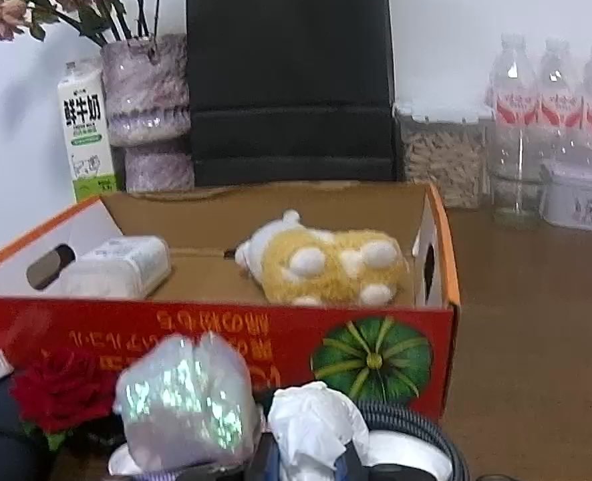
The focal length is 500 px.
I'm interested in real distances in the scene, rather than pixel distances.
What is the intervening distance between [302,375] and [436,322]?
73 mm

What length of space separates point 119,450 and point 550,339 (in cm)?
28.4

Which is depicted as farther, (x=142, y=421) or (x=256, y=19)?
(x=256, y=19)

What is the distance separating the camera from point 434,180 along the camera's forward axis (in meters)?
0.582

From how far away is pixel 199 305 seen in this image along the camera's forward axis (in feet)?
0.774

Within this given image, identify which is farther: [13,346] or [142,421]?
[13,346]

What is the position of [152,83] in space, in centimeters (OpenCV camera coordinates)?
(-18.7, -21.2, 61.9)

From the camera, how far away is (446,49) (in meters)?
0.621

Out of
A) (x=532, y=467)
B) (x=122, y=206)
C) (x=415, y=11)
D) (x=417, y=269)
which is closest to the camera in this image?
(x=532, y=467)

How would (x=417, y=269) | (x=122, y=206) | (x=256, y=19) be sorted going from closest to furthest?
(x=417, y=269)
(x=122, y=206)
(x=256, y=19)

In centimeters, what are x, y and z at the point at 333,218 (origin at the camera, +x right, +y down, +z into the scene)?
(3.3, -2.0, 44.7)

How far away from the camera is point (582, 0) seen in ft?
1.772

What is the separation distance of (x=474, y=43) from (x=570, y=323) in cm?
43.6

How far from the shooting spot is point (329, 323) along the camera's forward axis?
227 mm

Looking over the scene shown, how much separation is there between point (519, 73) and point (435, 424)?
519 mm

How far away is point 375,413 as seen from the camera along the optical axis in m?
0.221

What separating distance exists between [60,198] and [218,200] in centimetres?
54.3

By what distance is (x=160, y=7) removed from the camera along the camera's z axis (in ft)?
2.264

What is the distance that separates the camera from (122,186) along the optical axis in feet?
2.415

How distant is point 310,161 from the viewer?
60.6cm

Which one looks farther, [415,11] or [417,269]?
[415,11]

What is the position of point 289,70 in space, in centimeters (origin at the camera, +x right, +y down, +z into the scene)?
(-0.8, -20.7, 57.8)

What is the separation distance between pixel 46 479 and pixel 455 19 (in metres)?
0.670
